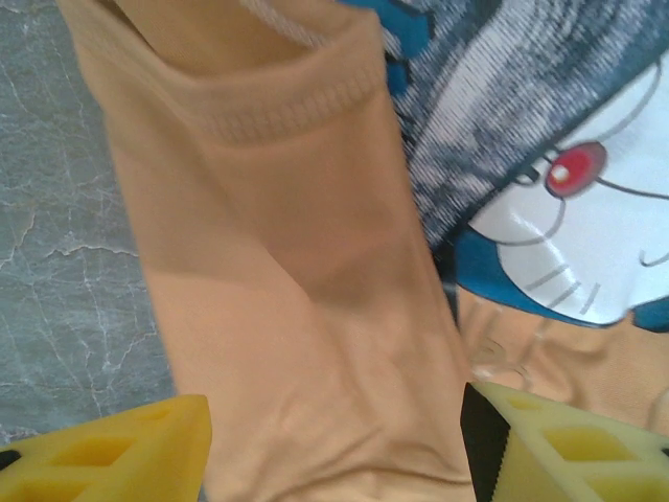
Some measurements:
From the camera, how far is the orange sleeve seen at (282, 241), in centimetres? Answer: 12.5 cm
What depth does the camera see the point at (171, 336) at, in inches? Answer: 5.4 in
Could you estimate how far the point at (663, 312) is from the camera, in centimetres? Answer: 12.4 cm
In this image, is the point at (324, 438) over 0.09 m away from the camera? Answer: Yes
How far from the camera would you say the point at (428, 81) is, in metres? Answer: 0.111 m
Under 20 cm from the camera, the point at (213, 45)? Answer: Yes
